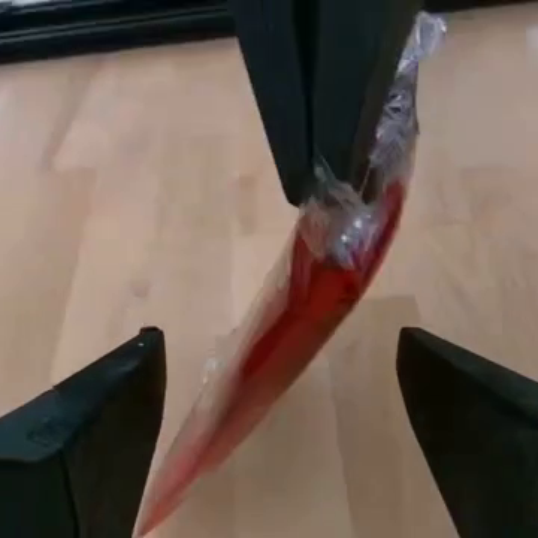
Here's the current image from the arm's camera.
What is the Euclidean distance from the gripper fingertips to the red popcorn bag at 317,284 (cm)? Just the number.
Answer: 3.6
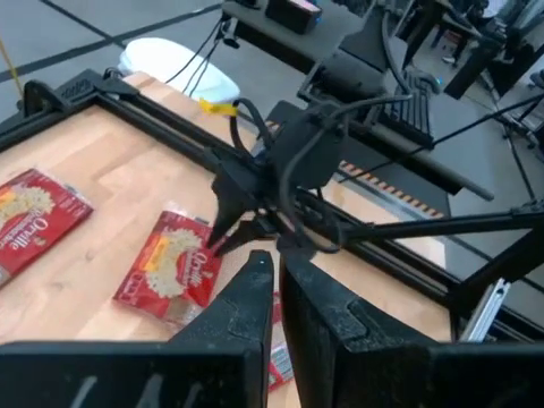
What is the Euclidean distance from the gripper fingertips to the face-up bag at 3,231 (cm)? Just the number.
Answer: 41.6
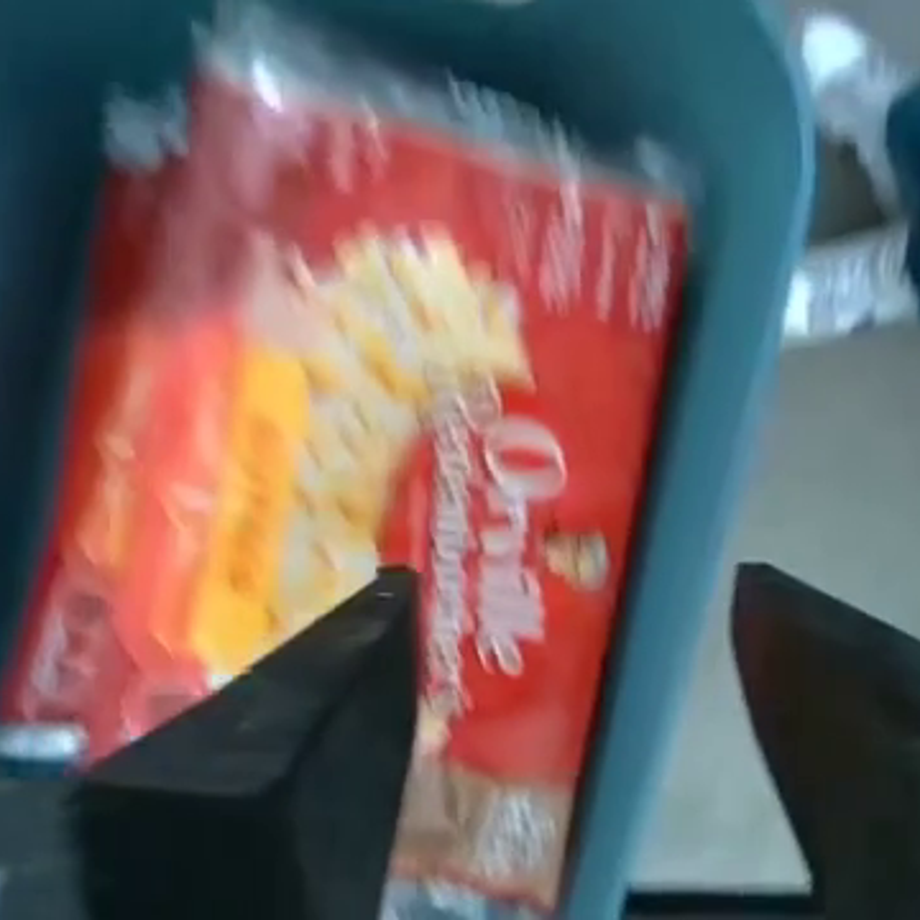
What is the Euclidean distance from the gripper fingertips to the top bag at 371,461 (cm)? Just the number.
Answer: 7.6
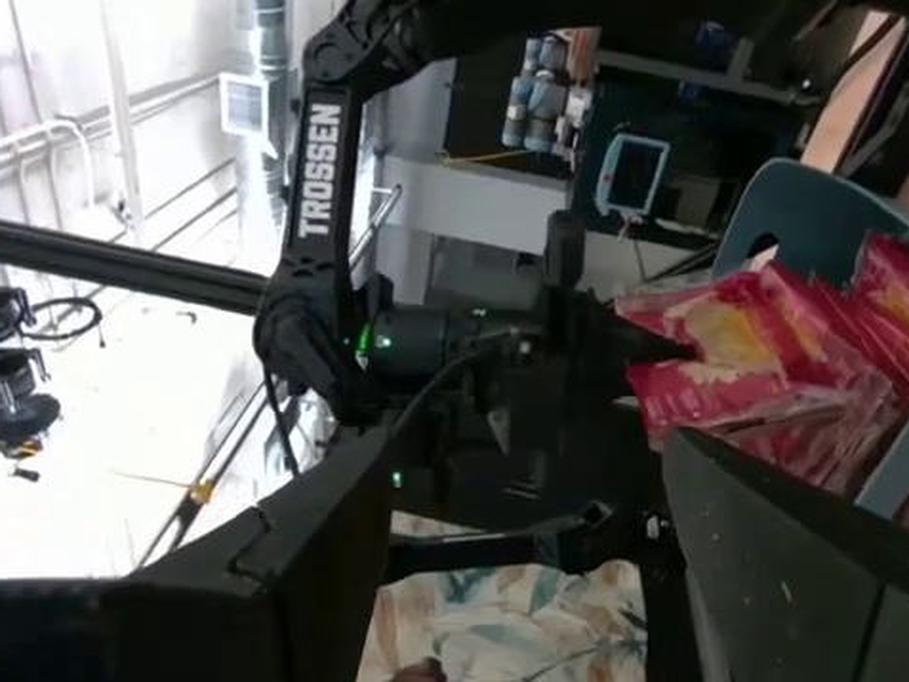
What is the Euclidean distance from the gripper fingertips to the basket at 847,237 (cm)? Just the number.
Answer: 43.4
